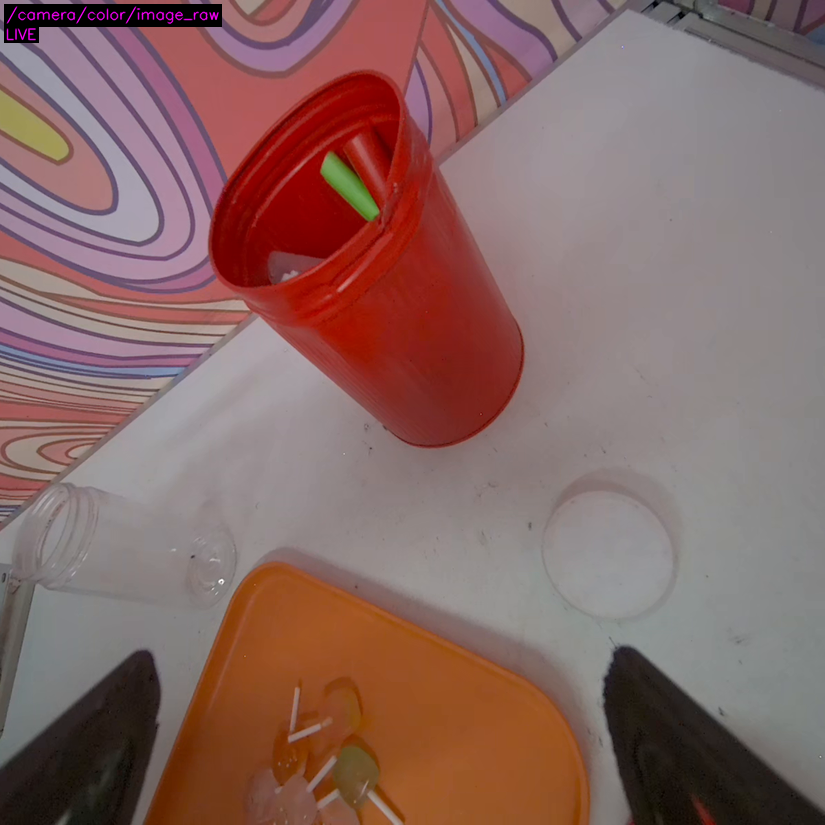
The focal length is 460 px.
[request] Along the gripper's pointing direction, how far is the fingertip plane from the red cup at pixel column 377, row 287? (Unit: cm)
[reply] 12 cm from the fingertips.
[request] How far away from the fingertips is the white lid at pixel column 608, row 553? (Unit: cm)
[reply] Around 15 cm, I'd say.
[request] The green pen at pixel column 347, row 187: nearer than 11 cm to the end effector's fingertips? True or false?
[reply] False
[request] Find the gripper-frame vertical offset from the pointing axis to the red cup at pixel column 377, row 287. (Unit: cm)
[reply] I'd say 5 cm up.
